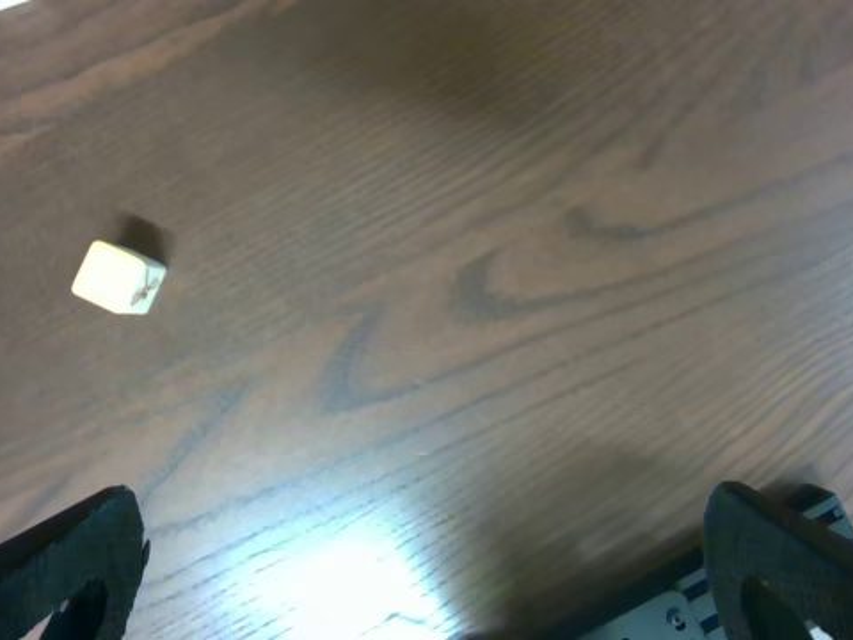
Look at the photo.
would 20 inches of forward travel leave the gripper short of the block at (x=118, y=283)
(Y/N)

N

In the left-right direction, how far is the block at (x=118, y=283) from the fingers? Roughly is fine. Write numbers in words.

left: six inches

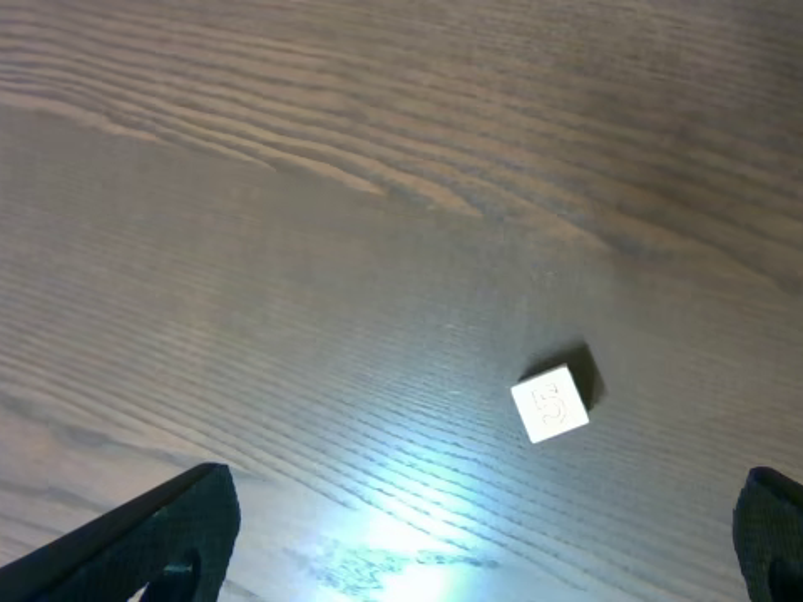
would 10 inches of forward travel leave the gripper short of the block at (x=549, y=402)
(Y/N)

N

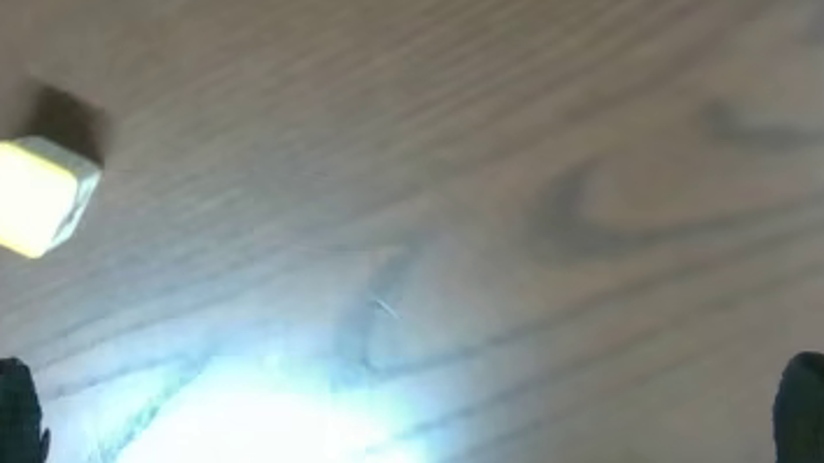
would 4.2 inches of forward travel leave the gripper short of the block at (x=26, y=198)
(Y/N)

Y

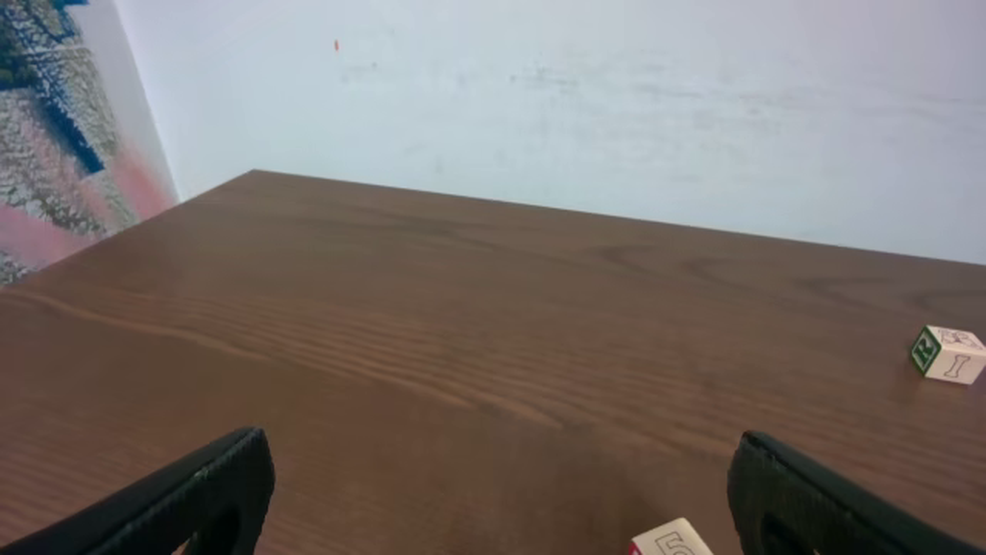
would 17 inches of forward travel leave the gripper short of the block at (x=946, y=352)
(Y/N)

N

